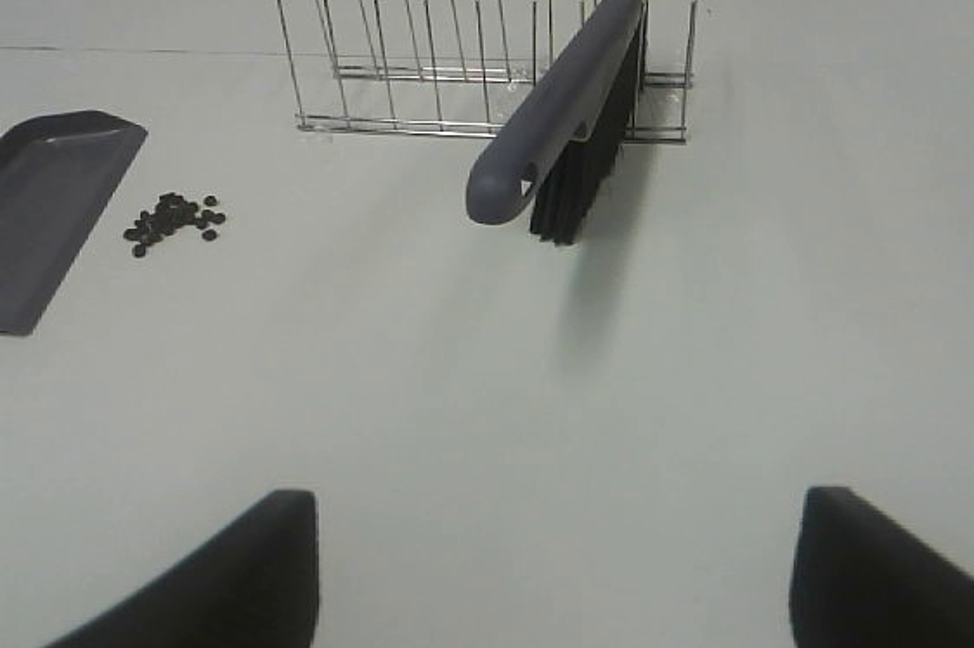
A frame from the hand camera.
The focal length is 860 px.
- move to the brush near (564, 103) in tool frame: 1.3 cm right, 1.7 cm up, 37.5 cm forward
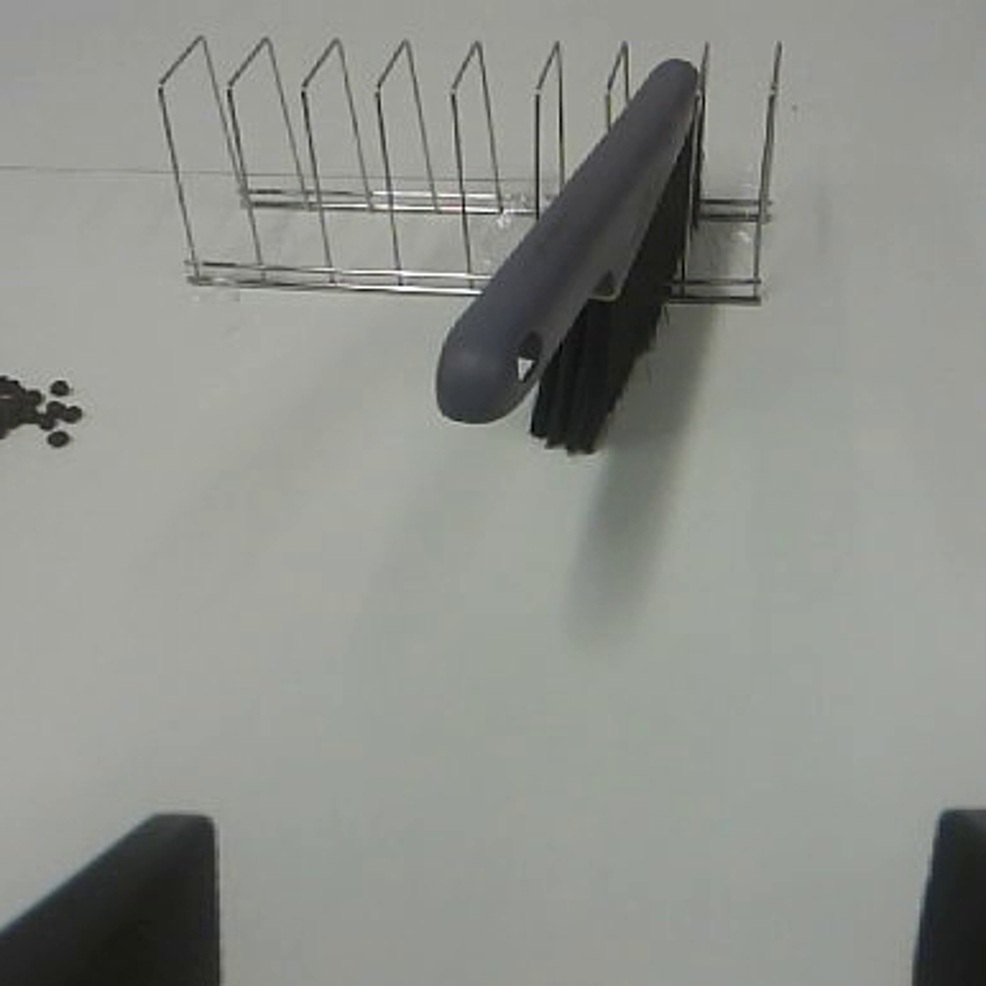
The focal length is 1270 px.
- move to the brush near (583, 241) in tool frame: 1.4 cm right, 1.7 cm up, 37.8 cm forward
